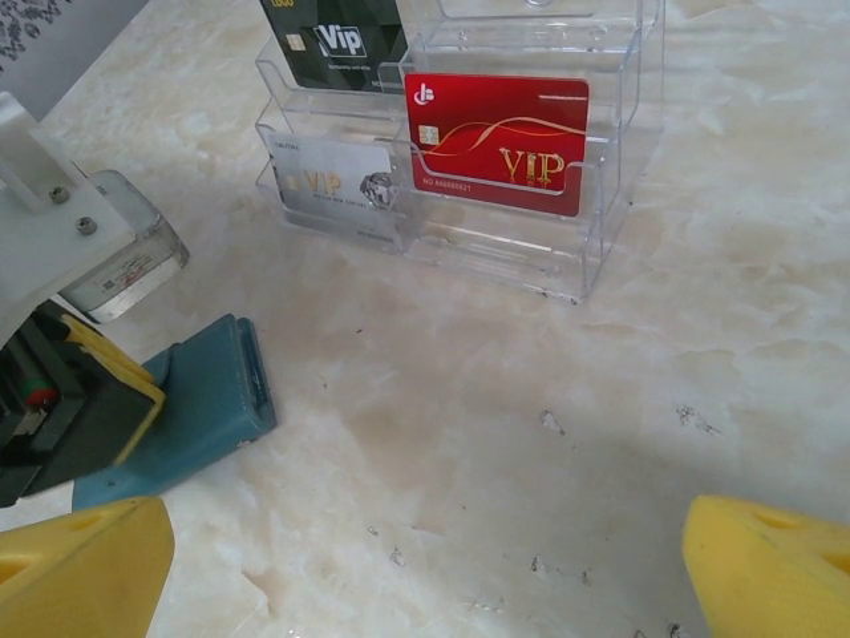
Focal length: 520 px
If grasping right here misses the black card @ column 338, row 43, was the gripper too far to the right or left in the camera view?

right

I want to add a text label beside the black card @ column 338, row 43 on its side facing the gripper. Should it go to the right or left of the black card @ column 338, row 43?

right

